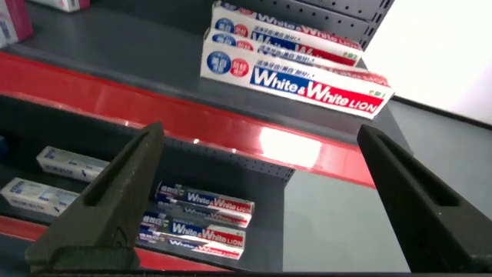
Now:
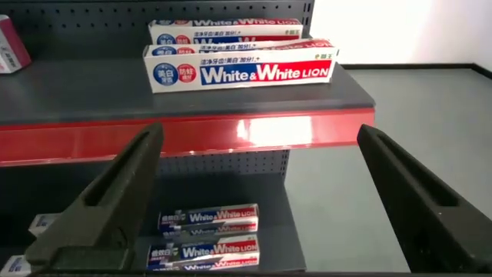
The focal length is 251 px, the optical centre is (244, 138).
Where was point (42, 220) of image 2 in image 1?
[51, 153]
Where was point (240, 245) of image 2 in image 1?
[227, 237]
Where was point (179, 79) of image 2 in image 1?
[230, 71]
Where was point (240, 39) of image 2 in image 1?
[297, 46]
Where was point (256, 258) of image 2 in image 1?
[238, 253]
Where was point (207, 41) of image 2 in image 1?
[264, 39]
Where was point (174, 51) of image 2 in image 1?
[233, 43]
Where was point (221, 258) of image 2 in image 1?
[205, 244]
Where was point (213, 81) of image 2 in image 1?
[261, 83]
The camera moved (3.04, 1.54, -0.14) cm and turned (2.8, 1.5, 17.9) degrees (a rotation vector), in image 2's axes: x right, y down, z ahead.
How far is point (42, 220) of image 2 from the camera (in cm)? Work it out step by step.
Same point in image 1: (51, 153)
Lens distortion: small
With the camera's turn undone = (51, 153) rotated by (-2.8, -1.5, -17.9) degrees = (55, 227)
Shift in x = 55 − 42 = 13 px
Pixels from centre = 55 − 244 = -189 px
Depth = (focal length × move right − pixels from centre × move ahead) ÷ shift = (251 × 3.04 − (-189) × (-0.14)) ÷ 13 = (763.04 − 26.46) ÷ 13 = 736.58 ÷ 13 = 56.7 cm
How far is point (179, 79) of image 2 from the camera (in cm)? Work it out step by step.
Same point in image 1: (230, 71)
Lens distortion: small
With the camera's turn undone = (230, 71) rotated by (-2.8, -1.5, -17.9) degrees = (206, 92)
Shift in x = 206 − 179 = 27 px
Pixels from centre = 206 − 244 = -38 px
Depth = (focal length × move right − pixels from centre × move ahead) ÷ shift = (251 × 3.04 − (-38) × (-0.14)) ÷ 27 = (763.04 − 5.32) ÷ 27 = 757.72 ÷ 27 = 28.1 cm
